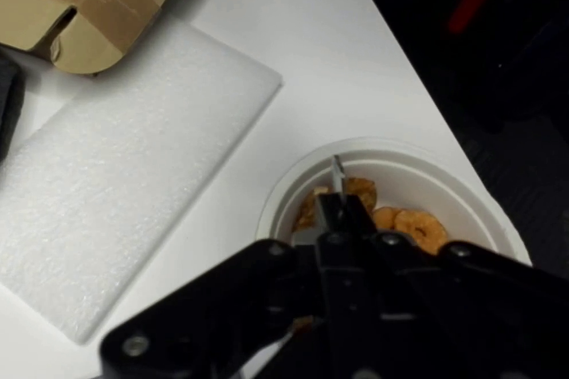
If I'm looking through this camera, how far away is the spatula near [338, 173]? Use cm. Roughly 22.0 centimetres from the viewpoint.
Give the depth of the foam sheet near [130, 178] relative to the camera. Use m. The foam sheet near [130, 178] sits about 0.282 metres away.
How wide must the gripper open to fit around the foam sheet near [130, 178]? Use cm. It measures about 11.4 centimetres.
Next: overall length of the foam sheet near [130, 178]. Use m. I'd put the foam sheet near [130, 178] at 0.231 metres.
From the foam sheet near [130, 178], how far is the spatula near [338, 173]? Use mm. Approximately 142 millimetres.
